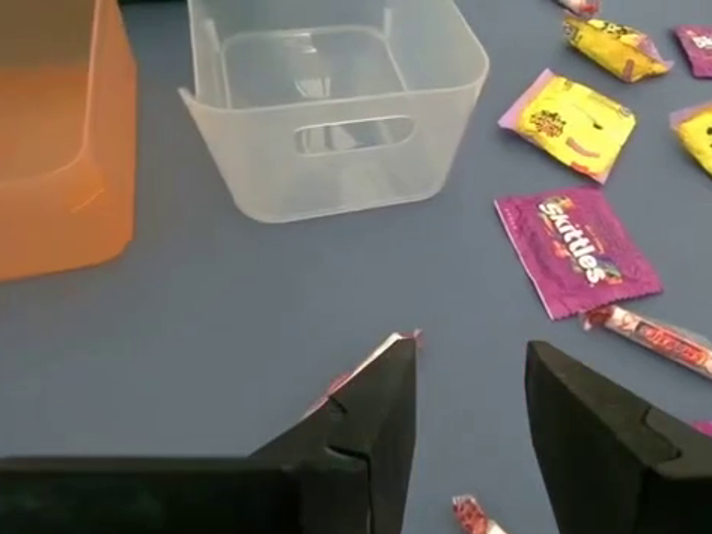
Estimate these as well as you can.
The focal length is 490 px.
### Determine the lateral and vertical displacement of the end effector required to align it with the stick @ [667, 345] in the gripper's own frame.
The gripper should go 4.2 inches to the right and 2.5 inches down.

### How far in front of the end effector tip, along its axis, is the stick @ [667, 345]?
The stick @ [667, 345]: 4.6 inches.

